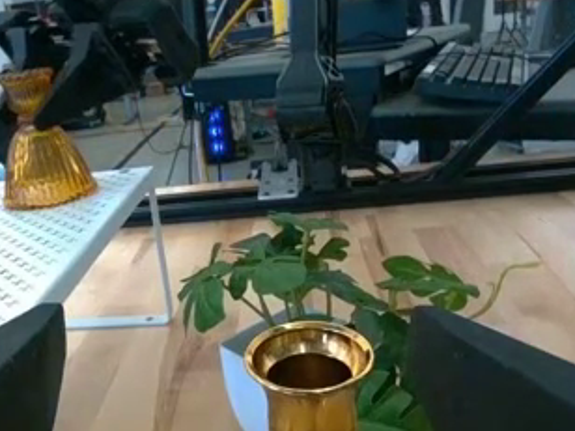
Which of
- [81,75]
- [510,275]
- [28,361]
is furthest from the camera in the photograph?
[510,275]

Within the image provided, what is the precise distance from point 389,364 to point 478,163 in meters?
0.636

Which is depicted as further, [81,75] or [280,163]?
[280,163]

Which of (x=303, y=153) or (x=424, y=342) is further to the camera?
(x=303, y=153)

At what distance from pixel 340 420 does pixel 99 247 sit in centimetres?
22.8

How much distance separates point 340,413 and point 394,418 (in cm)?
13.3

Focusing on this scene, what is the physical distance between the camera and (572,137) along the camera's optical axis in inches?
34.64

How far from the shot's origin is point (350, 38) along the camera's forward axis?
1.425 m

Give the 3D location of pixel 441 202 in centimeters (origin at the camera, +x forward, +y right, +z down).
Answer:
(77.9, 18.3, -1.6)

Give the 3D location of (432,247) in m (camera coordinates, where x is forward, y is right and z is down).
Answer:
(0.660, 0.146, 0.033)

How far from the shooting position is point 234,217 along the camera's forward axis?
0.791 metres

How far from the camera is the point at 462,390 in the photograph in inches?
3.73

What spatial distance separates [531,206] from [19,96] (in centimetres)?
58.3

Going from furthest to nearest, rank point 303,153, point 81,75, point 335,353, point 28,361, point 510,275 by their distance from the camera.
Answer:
point 303,153 → point 510,275 → point 81,75 → point 335,353 → point 28,361

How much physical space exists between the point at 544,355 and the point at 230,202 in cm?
72.0

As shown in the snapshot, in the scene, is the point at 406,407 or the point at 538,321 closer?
the point at 406,407

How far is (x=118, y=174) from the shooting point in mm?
475

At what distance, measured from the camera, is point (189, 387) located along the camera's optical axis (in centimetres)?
44.3

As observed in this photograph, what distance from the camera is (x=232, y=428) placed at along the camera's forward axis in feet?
1.319

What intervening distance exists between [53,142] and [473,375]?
37.6 cm

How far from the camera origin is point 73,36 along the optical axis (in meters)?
0.401

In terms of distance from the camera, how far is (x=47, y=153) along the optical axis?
15.92 inches

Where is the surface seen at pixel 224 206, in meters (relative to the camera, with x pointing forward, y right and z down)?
(0.791, -0.084, -0.012)
